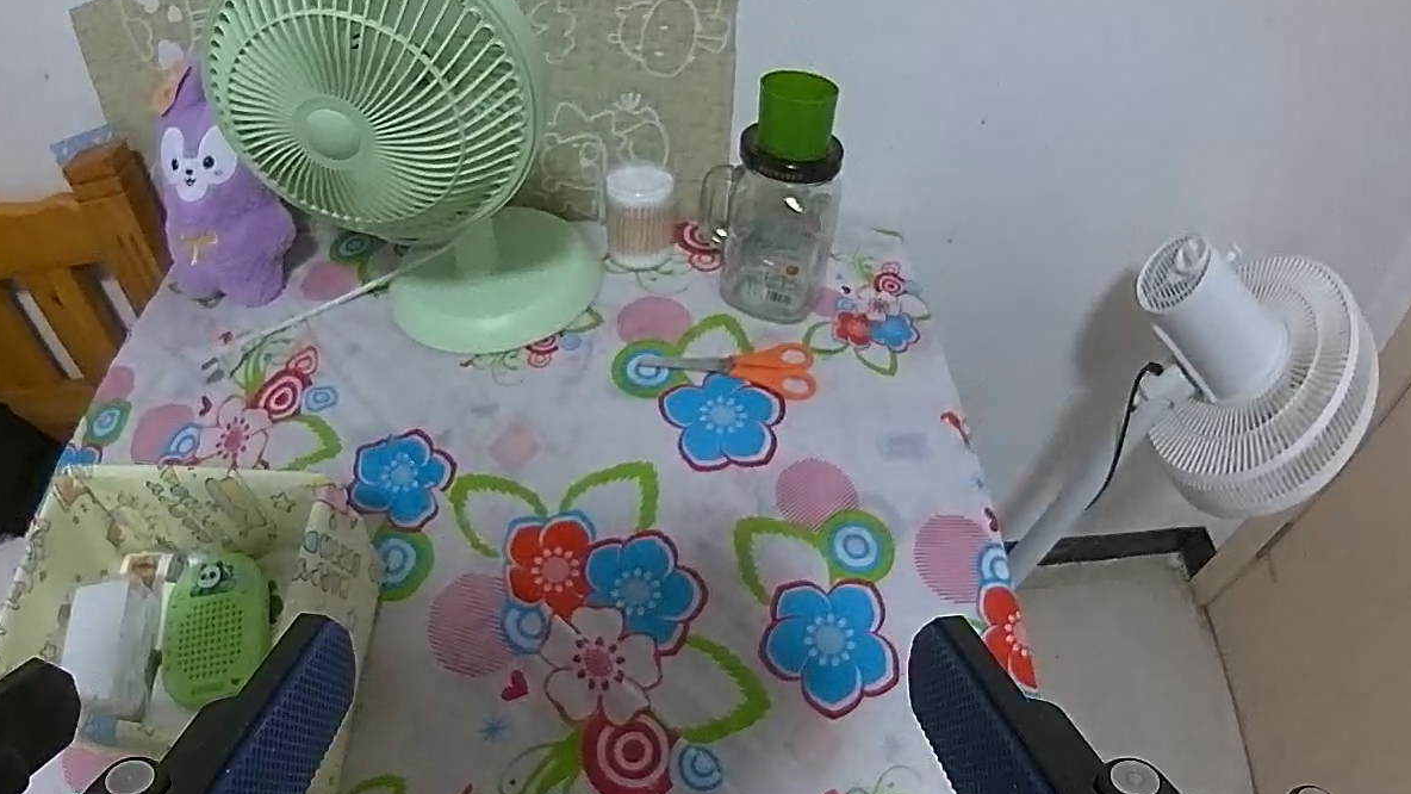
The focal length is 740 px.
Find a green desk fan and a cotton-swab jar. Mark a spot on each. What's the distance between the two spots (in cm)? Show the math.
Green desk fan: at (373, 70), depth ≈ 32.6 cm
Cotton-swab jar: at (638, 194), depth ≈ 55.3 cm
Difference in the image plane ≈ 13.7 cm
Depth difference = 55.3 − 32.6 = 22.7 cm
Straight-line distance = √(difference in the image plane² + depth difference²) = √(13.7² + 22.7²) = 26.5 cm
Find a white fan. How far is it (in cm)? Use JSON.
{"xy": [1241, 420], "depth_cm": 51.9}
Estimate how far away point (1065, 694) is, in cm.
105.0
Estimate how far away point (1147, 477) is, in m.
1.01
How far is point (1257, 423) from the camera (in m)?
0.50
